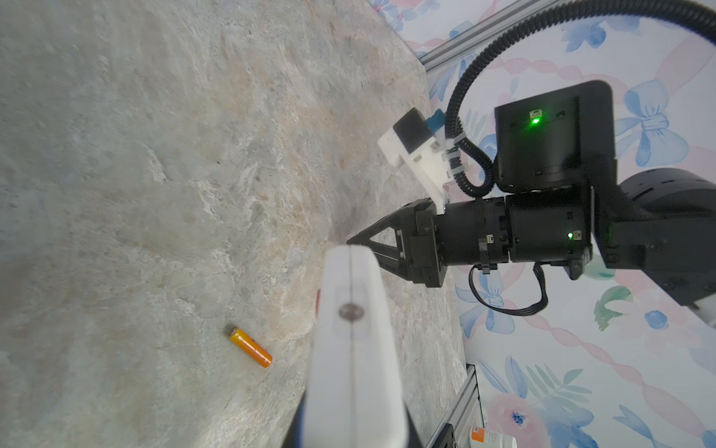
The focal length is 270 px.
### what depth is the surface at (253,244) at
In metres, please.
0.235 metres

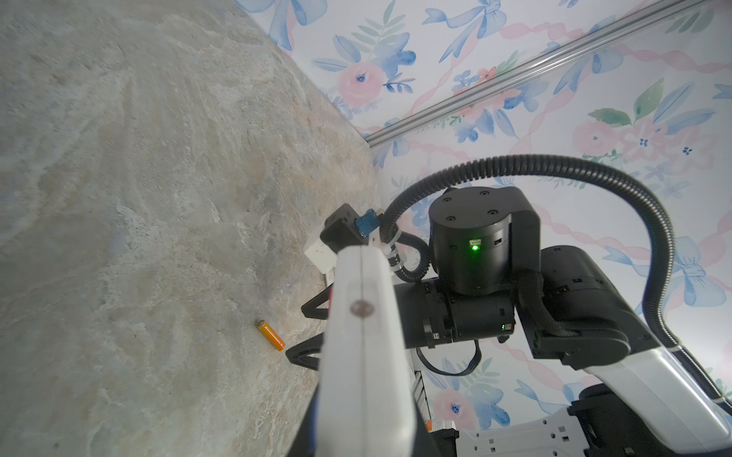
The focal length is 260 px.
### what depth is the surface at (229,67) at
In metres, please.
0.347 metres

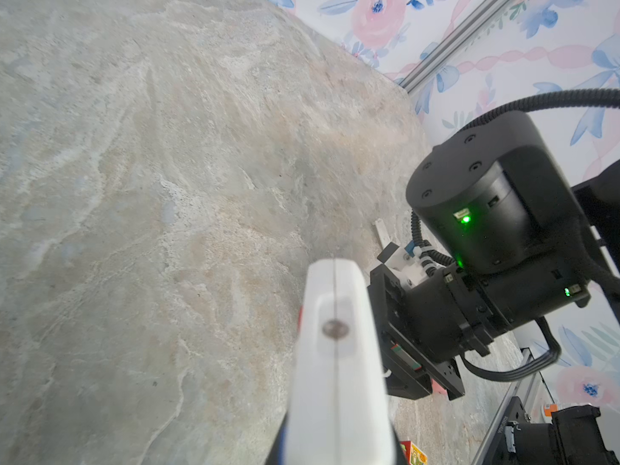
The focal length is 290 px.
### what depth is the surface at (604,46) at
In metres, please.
0.536 metres

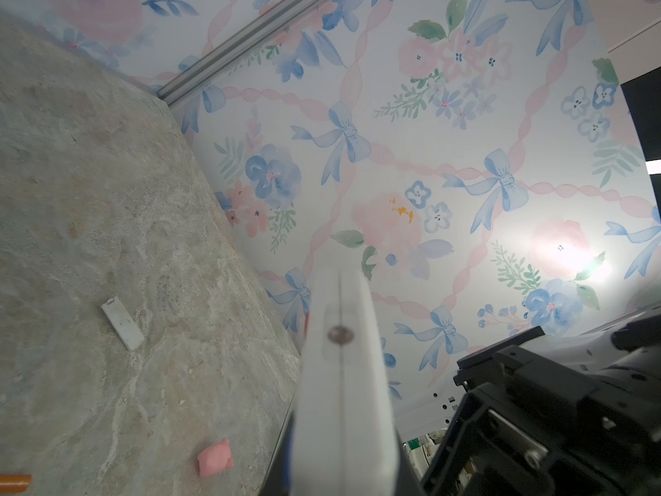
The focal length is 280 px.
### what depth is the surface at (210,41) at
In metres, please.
0.648 metres

